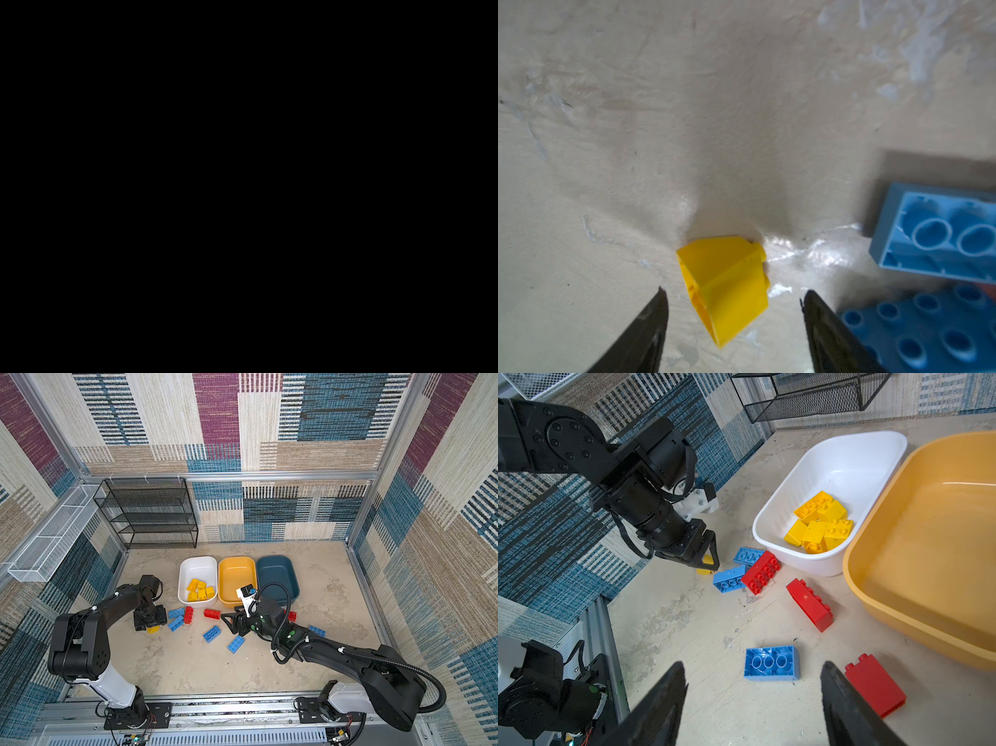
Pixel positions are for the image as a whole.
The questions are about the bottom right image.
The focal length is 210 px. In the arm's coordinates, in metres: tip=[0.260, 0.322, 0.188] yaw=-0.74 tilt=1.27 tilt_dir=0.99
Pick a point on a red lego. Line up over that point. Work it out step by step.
Red lego: at (875, 689)
Going straight down, the gripper lands at: (832, 731)
Gap right in the image: about 0.050 m
Gap up in the image: about 0.023 m
Image right, in the arm's axes = (cos(yaw), sin(yaw)) = (cos(-0.74), sin(-0.74)) = (0.738, -0.674)
Image up, in the arm's axes = (-sin(yaw), cos(yaw)) = (0.674, 0.738)
Move = gap right * image right + gap up * image up = 0.050 * (0.738, -0.674) + 0.023 * (0.674, 0.738) = (0.052, -0.017) m
Goal = tip + move = (0.260, 0.322) + (0.052, -0.017) = (0.312, 0.305) m
Distance to move = sqrt(0.052^2 + (-0.017)^2) = 0.055 m
Already lined up (within 0.02 m)? 0.055 >= 0.02, so no
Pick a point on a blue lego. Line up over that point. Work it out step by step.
Blue lego: at (771, 664)
Going straight down, the gripper lands at: (832, 731)
Gap right in the image: about -0.057 m
Gap up in the image: about 0.063 m
Image right, in the arm's axes = (cos(yaw), sin(yaw)) = (cos(-0.74), sin(-0.74)) = (0.738, -0.674)
Image up, in the arm's axes = (-sin(yaw), cos(yaw)) = (0.674, 0.738)
Move = gap right * image right + gap up * image up = -0.057 * (0.738, -0.674) + 0.063 * (0.674, 0.738) = (0.000, 0.085) m
Goal = tip + move = (0.260, 0.322) + (0.000, 0.085) = (0.260, 0.407) m
Distance to move = sqrt(0.000^2 + 0.085^2) = 0.085 m
Already lined up (within 0.02 m)? 0.085 >= 0.02, so no
